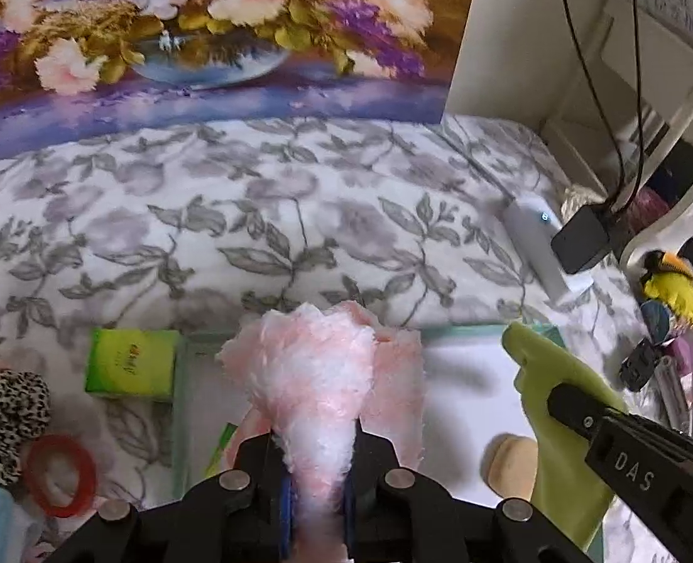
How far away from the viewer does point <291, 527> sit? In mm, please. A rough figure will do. 74
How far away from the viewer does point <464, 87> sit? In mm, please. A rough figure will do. 490
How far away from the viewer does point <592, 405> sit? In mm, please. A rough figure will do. 147
